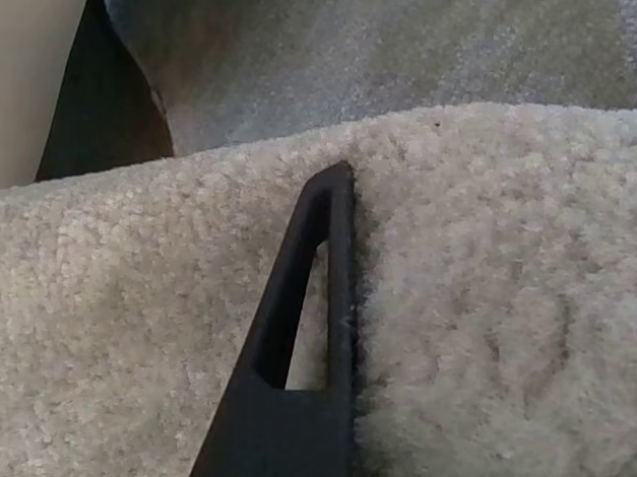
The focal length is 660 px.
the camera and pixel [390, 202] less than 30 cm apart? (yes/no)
yes
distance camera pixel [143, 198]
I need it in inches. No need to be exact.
I'd say 6 in.
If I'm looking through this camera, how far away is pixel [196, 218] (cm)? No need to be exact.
About 14 cm from the camera.
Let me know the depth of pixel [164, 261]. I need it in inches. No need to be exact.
Its depth is about 6 in.
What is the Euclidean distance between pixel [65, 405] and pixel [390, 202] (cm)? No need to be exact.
~8 cm
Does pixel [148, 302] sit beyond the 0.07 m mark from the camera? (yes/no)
yes
